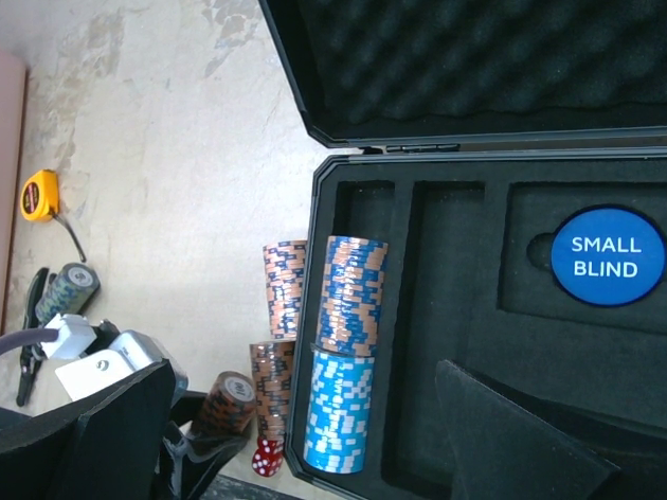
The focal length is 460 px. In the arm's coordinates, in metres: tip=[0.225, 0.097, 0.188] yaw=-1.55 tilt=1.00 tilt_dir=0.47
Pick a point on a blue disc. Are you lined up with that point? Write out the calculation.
Blue disc: at (608, 255)
Spot straight below the gripper: (446, 339)
Offset right in the picture ≈ 0.084 m
Offset up in the picture ≈ 0.043 m
Picture right, in the arm's axes = (cos(yaw), sin(yaw)) = (cos(-1.55), sin(-1.55)) = (0.021, -1.000)
Picture up, in the arm's axes = (-sin(yaw), cos(yaw)) = (1.000, 0.021)
Move = offset right · picture right + offset up · picture up = 0.084 · (0.021, -1.000) + 0.043 · (1.000, 0.021) = (0.045, -0.083) m
Goal = tip + move = (0.225, 0.097) + (0.045, -0.083) = (0.270, 0.014) m
Length of the move = √(0.045² + (-0.083)²) = 0.094 m
Lined up (within 0.02 m)? 0.094 ≥ 0.02, so no
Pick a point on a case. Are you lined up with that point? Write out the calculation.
Case: at (427, 73)
Spot straight below the gripper: (446, 339)
Offset right in the picture ≈ 0.007 m (as if seen from straight overhead; perspective puts the point's pixel left of the landing spot)
Offset up in the picture ≈ 0.146 m
Picture right, in the arm's axes = (cos(yaw), sin(yaw)) = (cos(-1.55), sin(-1.55)) = (0.021, -1.000)
Picture up, in the arm's axes = (-sin(yaw), cos(yaw)) = (1.000, 0.021)
Move = offset right · picture right + offset up · picture up = 0.007 · (0.021, -1.000) + 0.146 · (1.000, 0.021) = (0.146, -0.004) m
Goal = tip + move = (0.225, 0.097) + (0.146, -0.004) = (0.371, 0.093) m
Length of the move = √(0.146² + (-0.004)²) = 0.146 m
Lined up (within 0.02 m)? 0.146 ≥ 0.02, so no
